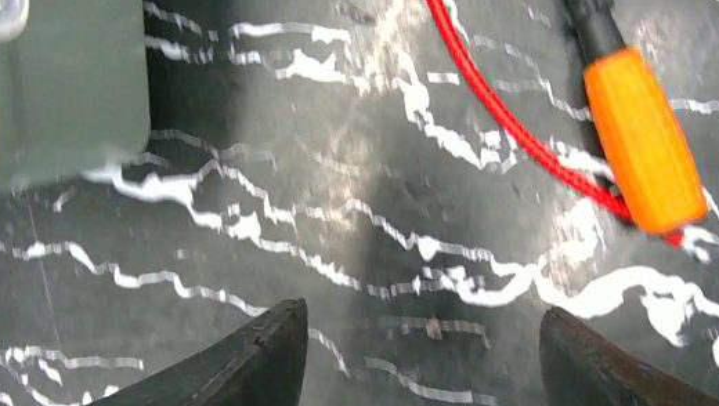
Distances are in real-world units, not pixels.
- Measure how far pixel <692, 380> and pixel <700, 29> are from each other. A rough figure will do.
- 13 cm
- Could you estimate how far pixel <194, 227> is from the camera? A rough figure will do.
- 24 cm
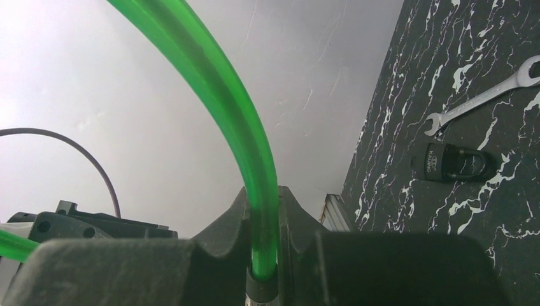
- Measure how far pixel <458, 206> and pixel <372, 126> are from each other. A rough figure will do.
- 31 cm
- Could you estimate how far pixel <372, 126> is from the camera? A rough figure will do.
- 65 cm
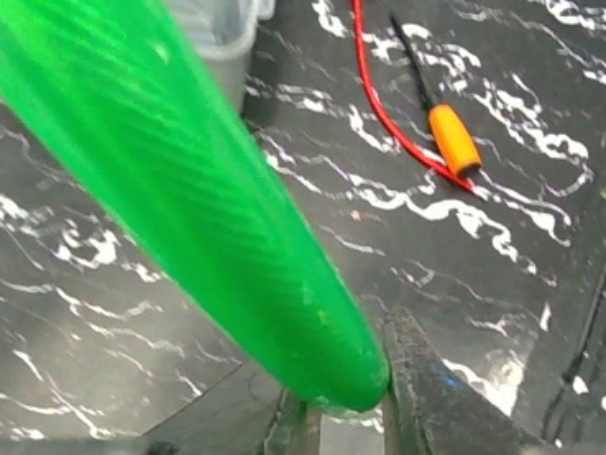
- Measure how far pixel <565, 81> and pixel <380, 163> are from each other. A rough figure will do.
- 20 cm
- Could you estimate how far pixel <593, 92> is from the camera? A rough figure will do.
- 62 cm
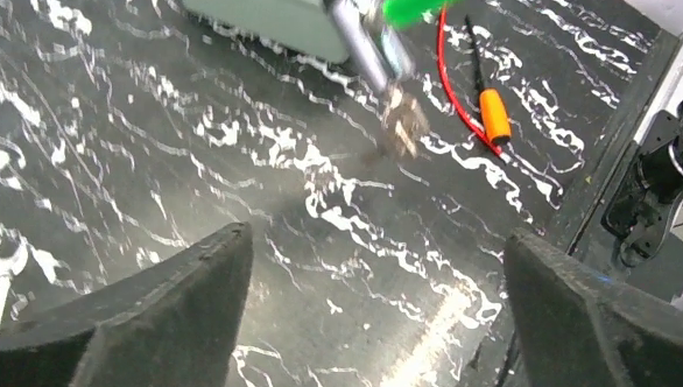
- Measure how far pixel <78, 41> and pixel <366, 187> are from each other. A rough figure will do.
- 32 cm
- Could you estimate how far pixel <596, 379> is from the camera? A rough figure will do.
- 8 cm
